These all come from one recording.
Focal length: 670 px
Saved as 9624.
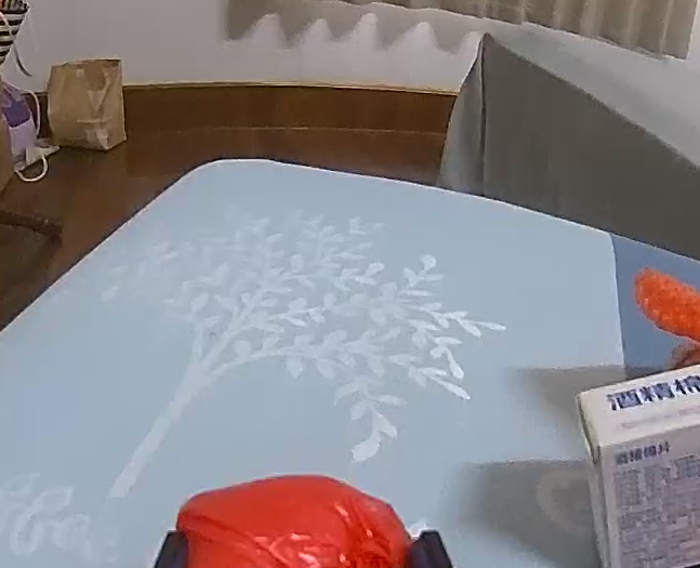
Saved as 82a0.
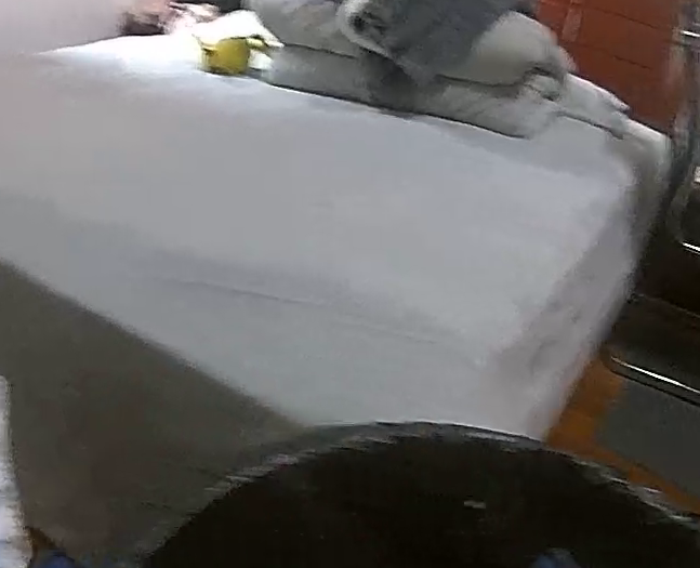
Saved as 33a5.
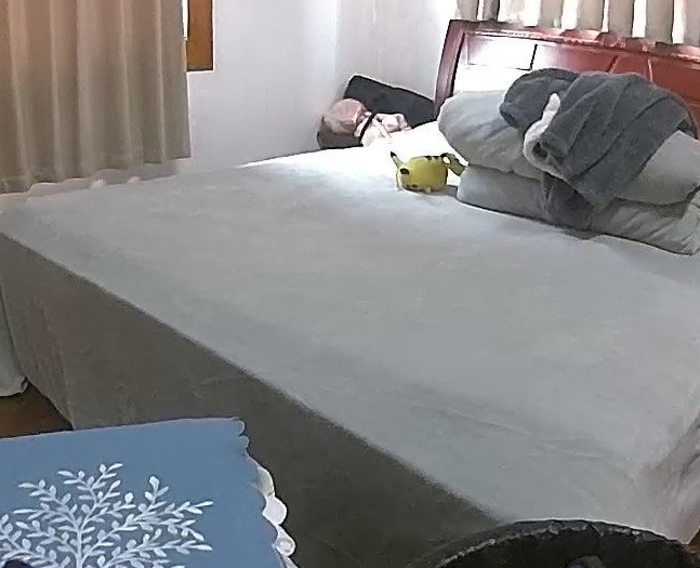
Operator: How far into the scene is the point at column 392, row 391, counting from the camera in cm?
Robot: 79.8 centimetres
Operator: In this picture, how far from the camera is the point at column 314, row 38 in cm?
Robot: 303.2 centimetres
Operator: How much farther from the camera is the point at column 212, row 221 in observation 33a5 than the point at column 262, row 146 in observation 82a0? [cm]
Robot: 48.4 centimetres
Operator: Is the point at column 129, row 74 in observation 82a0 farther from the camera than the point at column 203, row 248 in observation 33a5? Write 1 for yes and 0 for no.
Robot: 1
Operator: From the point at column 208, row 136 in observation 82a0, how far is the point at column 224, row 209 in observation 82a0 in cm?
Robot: 35.0 centimetres
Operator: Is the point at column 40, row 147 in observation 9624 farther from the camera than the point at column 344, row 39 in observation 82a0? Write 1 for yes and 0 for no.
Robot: 1
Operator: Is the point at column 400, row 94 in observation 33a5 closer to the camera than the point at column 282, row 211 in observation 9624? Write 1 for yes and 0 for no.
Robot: 0
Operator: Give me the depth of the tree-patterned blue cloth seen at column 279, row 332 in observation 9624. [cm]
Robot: 28.7 centimetres
